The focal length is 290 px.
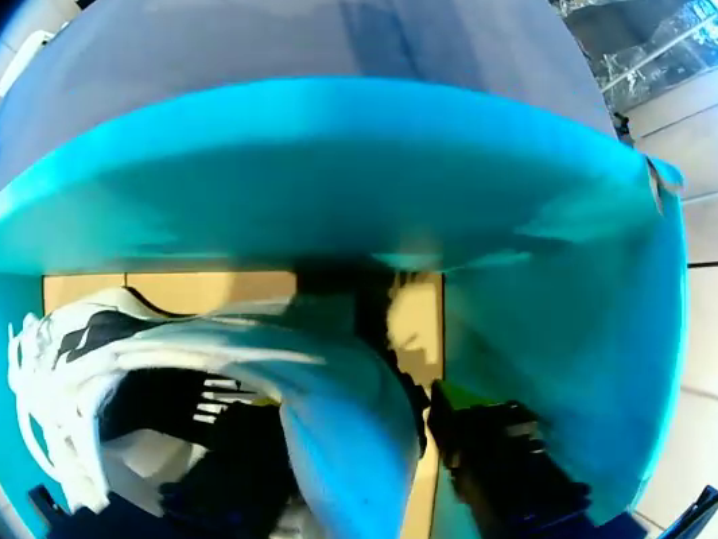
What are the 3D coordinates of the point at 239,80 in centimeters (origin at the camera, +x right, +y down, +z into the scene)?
(-9.4, -14.4, 16.8)

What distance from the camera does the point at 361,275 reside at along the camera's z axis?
0.522 feet

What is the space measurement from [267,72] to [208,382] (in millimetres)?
209

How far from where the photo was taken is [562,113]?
184 mm

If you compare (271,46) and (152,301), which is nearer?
(152,301)

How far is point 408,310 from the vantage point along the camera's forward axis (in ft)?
0.522

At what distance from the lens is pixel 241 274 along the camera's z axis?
15.5 centimetres

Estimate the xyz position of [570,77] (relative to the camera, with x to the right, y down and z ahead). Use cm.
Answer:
(22.5, -21.2, 19.0)

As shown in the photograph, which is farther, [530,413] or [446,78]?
[446,78]

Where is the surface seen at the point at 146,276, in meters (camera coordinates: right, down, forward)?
(-0.142, 0.004, 0.151)

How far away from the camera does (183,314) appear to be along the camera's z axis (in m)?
0.151

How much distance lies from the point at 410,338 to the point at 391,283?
34 millimetres

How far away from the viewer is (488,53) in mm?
183

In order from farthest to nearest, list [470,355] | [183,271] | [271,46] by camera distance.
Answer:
[271,46], [183,271], [470,355]

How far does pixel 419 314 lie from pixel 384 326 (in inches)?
0.84

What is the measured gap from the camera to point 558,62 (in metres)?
0.191

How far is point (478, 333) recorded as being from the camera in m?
0.119

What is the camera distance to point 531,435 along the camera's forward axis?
63 millimetres

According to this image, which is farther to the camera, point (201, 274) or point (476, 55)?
point (476, 55)

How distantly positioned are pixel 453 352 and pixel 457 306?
1.04 inches

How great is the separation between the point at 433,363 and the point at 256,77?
235 millimetres

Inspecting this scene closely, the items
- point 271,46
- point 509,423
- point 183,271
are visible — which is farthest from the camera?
point 271,46

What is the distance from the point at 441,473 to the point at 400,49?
316 millimetres
